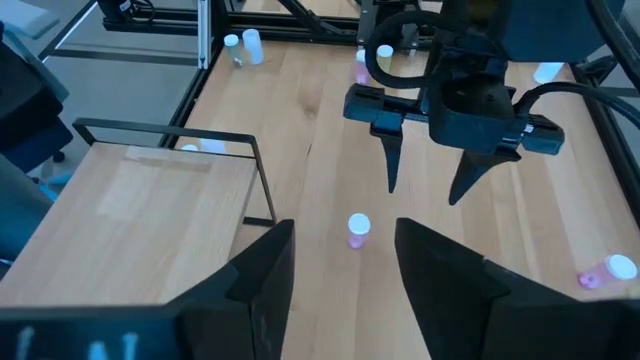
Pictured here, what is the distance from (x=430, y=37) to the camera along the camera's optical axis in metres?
0.67

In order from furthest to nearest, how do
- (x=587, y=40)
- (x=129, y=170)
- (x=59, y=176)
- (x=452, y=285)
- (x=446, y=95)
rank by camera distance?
(x=59, y=176) > (x=129, y=170) > (x=446, y=95) > (x=587, y=40) > (x=452, y=285)

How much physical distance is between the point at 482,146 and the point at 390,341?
26.3 centimetres

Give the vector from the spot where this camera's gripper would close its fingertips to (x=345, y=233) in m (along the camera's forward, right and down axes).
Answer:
(0.349, 0.029, 0.061)

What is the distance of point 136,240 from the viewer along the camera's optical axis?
11.95 inches

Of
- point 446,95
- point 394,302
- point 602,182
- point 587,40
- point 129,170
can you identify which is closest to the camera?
point 587,40

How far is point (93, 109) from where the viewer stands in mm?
1753

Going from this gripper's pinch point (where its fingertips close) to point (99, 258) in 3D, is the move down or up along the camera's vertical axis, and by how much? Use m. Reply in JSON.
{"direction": "down", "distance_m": 0.056}

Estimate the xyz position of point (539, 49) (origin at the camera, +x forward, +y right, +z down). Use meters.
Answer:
(0.178, 0.125, -0.072)

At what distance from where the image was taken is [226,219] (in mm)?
313

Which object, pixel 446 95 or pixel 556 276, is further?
pixel 556 276

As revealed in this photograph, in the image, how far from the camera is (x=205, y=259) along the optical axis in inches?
11.46

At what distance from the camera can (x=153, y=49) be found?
6.663 feet

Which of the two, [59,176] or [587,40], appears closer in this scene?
[587,40]

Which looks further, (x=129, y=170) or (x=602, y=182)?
(x=602, y=182)

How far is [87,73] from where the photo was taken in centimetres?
192.6

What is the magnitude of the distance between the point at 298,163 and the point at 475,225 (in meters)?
0.28

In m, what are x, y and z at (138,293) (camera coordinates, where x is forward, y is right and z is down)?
(0.275, -0.155, 0.100)

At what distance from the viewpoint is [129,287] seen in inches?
10.97

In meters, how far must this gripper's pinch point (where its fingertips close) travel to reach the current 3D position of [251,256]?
0.04

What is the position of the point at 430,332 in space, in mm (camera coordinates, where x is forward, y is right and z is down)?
(85, 30, 41)

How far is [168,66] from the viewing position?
1934 millimetres

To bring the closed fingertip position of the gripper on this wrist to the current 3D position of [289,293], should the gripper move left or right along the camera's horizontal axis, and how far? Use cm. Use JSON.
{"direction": "left", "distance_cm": 1.8}

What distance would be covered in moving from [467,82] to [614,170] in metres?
0.45

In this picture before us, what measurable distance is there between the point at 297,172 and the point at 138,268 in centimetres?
27.9

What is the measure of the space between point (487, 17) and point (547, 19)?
36 mm

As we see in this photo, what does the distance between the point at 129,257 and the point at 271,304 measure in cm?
28.1
